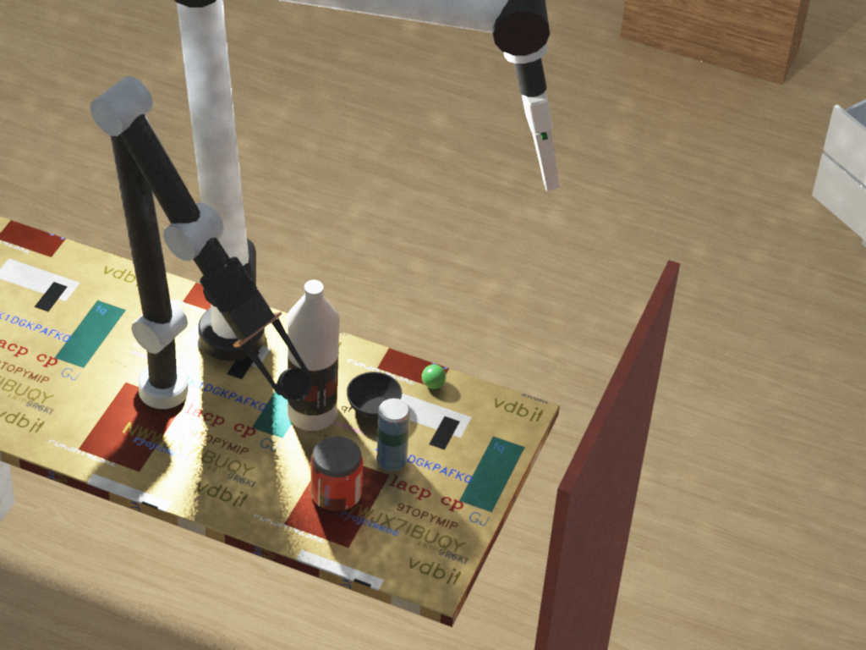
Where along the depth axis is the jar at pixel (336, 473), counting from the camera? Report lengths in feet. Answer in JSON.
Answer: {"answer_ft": 11.5}
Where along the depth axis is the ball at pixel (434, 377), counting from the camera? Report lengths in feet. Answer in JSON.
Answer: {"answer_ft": 12.3}
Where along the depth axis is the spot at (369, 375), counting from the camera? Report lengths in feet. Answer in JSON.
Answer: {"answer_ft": 12.3}
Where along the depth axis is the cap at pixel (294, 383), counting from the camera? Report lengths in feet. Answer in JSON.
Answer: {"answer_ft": 11.4}
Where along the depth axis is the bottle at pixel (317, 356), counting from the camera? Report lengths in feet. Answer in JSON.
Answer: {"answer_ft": 11.7}
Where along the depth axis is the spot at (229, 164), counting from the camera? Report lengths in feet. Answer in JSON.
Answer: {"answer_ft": 11.5}
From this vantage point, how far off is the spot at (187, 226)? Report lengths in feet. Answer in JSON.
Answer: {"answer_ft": 11.1}
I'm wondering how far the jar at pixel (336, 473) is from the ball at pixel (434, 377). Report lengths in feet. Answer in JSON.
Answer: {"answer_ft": 1.1}
